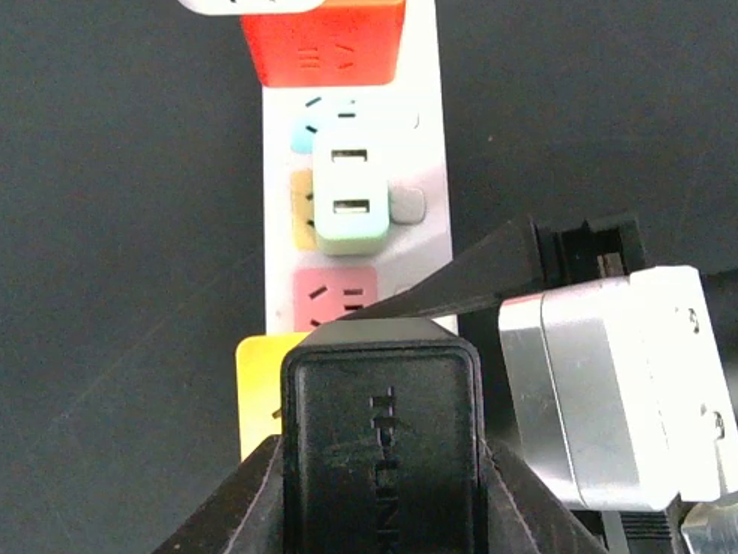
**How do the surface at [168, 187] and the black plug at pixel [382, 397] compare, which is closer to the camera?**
black plug at pixel [382, 397]

